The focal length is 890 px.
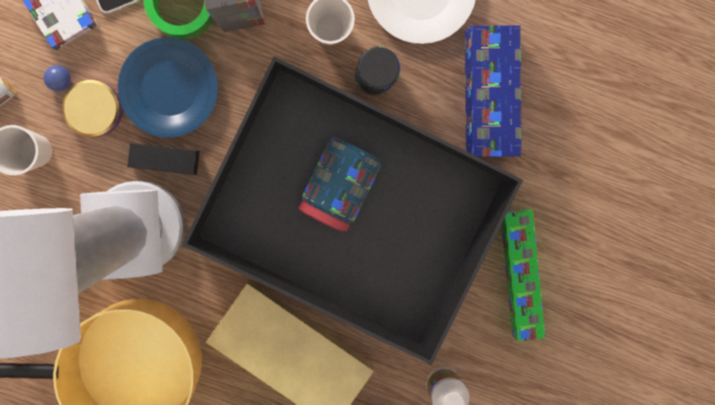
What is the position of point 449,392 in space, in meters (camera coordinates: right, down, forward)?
(0.136, 0.281, 1.318)

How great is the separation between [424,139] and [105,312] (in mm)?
537

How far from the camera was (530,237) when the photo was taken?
1378mm

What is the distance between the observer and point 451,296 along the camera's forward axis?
1.362 meters

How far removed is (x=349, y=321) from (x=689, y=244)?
567 mm

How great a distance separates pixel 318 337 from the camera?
1.362m

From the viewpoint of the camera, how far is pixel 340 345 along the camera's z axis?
138.1cm

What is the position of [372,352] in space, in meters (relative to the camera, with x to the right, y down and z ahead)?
(0.023, 0.237, 1.416)

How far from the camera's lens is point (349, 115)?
139.3cm

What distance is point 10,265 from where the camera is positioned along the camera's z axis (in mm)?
728

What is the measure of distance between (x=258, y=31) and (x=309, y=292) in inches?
16.17

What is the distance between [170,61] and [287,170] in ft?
0.809

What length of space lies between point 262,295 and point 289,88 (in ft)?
1.059

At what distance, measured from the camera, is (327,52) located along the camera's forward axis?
4.558 ft

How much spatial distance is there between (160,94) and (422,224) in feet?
1.488

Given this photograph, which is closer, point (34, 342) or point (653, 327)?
point (34, 342)

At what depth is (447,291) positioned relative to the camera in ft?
4.627

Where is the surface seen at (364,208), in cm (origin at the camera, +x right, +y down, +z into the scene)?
(1.1, 1.0, 140.1)

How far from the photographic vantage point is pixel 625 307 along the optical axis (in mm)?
1428

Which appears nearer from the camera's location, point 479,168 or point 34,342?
point 34,342
